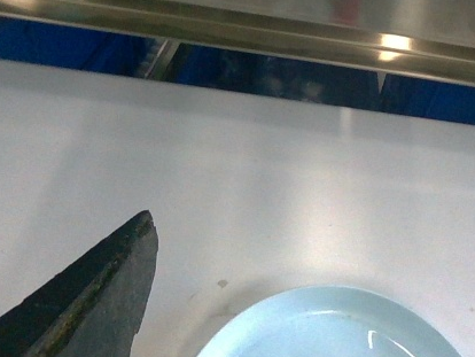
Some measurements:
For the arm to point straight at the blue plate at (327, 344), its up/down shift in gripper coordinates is 0.182 metres down.
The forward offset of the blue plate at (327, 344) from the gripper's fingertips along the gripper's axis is 0.095 metres.
